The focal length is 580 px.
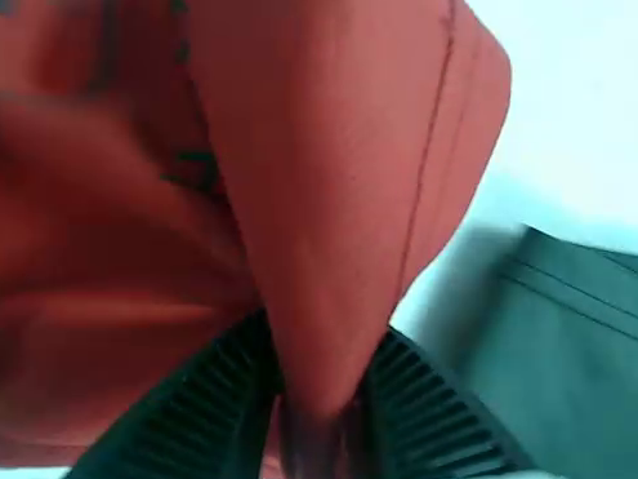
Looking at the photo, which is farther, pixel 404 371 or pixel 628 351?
pixel 628 351

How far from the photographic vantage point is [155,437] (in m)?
0.09

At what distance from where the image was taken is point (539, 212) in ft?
0.68

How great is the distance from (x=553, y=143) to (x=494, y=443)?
144 mm

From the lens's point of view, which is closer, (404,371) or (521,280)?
(404,371)

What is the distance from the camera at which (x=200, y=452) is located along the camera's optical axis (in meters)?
0.09

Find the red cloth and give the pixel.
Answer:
(322,155)

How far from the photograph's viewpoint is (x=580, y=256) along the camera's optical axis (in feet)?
0.62

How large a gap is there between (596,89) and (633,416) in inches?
4.58

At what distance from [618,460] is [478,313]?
0.07 metres

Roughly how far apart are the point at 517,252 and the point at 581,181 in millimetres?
40

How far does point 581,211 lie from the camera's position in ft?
0.68

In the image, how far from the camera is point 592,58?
200mm

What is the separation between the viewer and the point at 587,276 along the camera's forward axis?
0.623 feet

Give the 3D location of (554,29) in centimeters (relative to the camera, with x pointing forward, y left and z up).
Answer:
(19.6, -8.0, 7.2)

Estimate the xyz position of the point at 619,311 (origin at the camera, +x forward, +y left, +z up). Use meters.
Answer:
(0.195, -0.102, -0.025)

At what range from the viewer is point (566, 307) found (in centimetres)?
19.0

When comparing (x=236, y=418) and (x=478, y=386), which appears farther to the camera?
(x=478, y=386)
